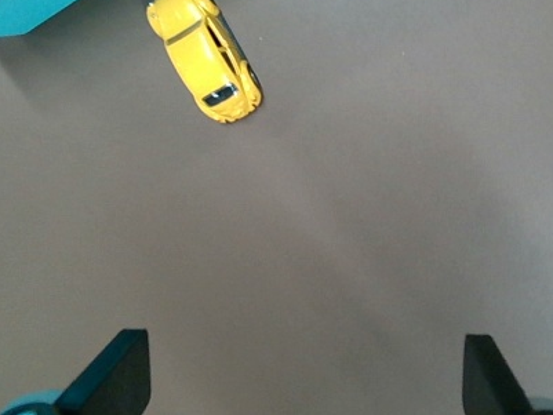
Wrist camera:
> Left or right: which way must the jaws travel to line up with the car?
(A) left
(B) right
(A)
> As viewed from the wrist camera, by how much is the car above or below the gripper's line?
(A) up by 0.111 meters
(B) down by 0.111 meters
(A)
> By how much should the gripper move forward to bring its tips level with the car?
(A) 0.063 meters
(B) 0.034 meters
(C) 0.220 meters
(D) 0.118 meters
(C)
